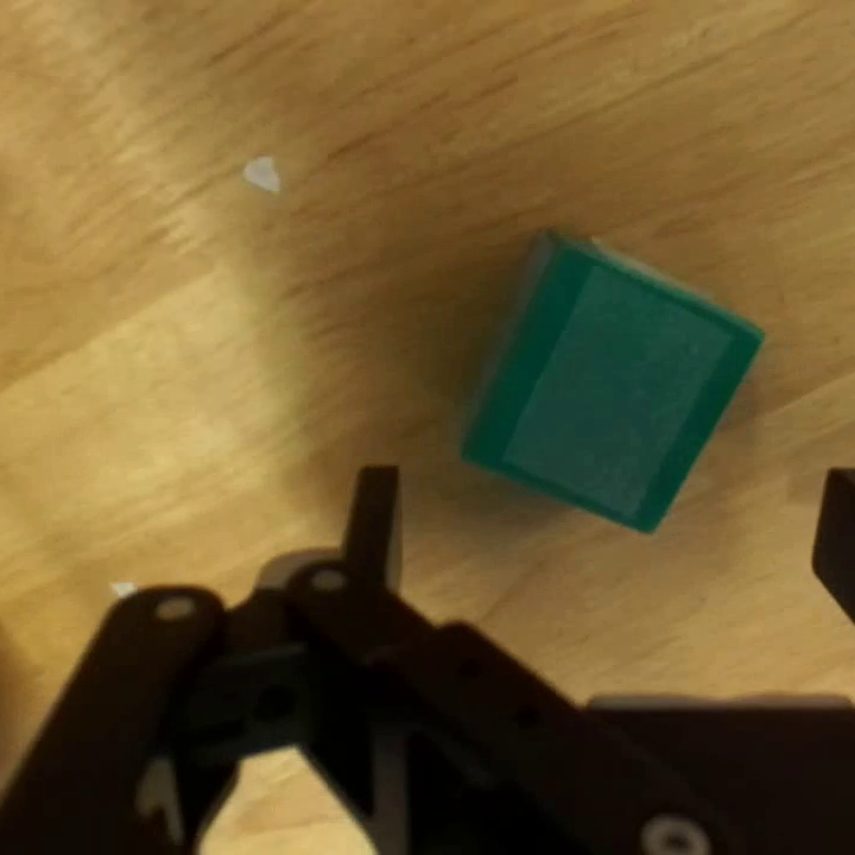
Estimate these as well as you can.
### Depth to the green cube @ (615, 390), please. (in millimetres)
142 millimetres.

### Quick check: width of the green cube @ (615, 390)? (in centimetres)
3.8 centimetres.

